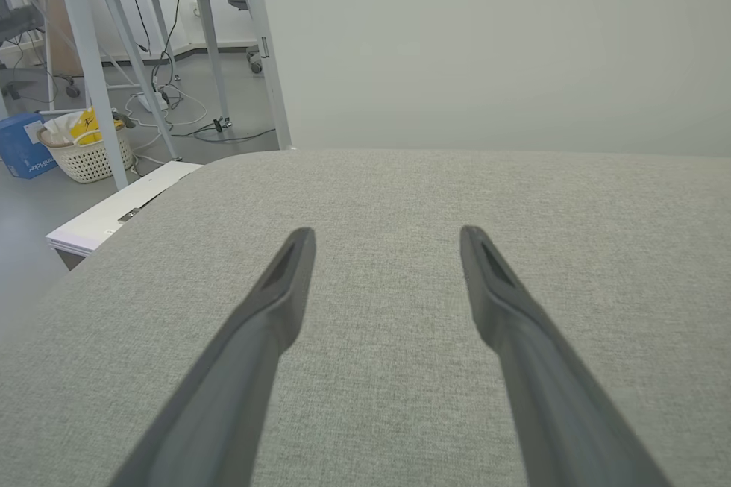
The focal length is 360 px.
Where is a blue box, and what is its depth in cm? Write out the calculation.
Position in the image: (27, 157)
Opposite edges: (12, 117), (34, 176)
Size in the image = √((34 − 12)² + (176 − 117)²) = 63 px
Physical size ≈ 22.5 cm
Distance = focal length × physical size / size in the image = 360 × 22.5 / 63 = 128.6 cm
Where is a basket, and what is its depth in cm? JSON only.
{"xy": [80, 159], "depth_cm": 124.3}
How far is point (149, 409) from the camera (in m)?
0.20
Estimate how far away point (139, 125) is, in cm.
165.7
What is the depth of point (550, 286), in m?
0.24
